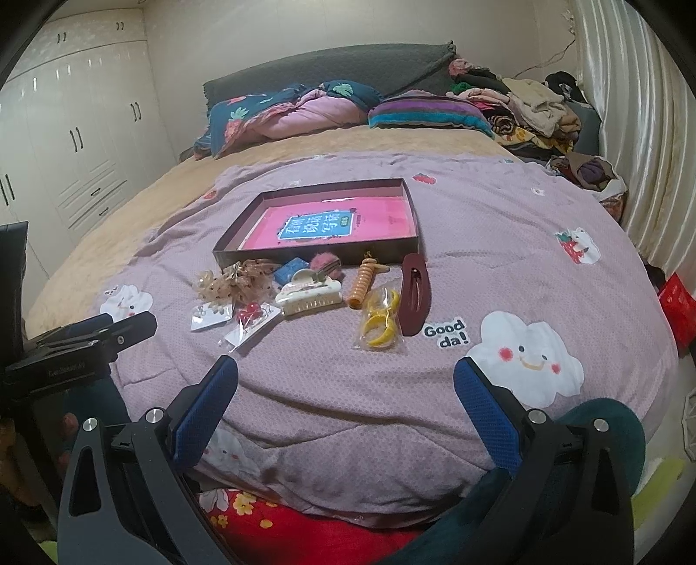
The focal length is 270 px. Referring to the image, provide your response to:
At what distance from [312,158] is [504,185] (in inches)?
22.28

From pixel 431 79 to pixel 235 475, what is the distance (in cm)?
240.3

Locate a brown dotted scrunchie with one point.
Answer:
(247, 280)

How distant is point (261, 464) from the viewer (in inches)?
8.98

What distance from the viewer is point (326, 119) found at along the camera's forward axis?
1.250 metres

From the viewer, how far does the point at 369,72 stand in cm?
159.9

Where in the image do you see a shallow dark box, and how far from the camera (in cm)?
(244,232), 46.8 cm

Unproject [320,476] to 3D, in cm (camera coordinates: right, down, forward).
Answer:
(-2.5, 19.0, 21.5)

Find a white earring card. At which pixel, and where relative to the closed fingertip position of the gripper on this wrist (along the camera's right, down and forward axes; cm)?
[209,316], offset (-18.1, 0.4, 18.9)

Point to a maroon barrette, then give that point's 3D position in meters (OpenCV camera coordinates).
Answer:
(415,293), at (0.078, 0.009, 0.295)

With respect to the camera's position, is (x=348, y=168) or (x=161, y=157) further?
(x=161, y=157)

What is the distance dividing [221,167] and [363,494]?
1288 mm

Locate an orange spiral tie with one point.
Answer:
(363,283)

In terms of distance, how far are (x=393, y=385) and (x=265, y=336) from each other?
5.96 inches

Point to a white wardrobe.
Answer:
[73, 130]

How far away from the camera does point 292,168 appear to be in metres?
0.720

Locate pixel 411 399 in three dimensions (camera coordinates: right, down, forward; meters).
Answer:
(0.059, 0.102, 0.218)

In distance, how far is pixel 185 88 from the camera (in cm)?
178.7

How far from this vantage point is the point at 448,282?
311 millimetres

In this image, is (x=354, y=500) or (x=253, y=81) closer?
(x=354, y=500)

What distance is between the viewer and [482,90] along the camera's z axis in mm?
1211

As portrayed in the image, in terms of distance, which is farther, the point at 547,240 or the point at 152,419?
the point at 547,240

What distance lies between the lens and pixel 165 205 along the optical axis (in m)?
0.794
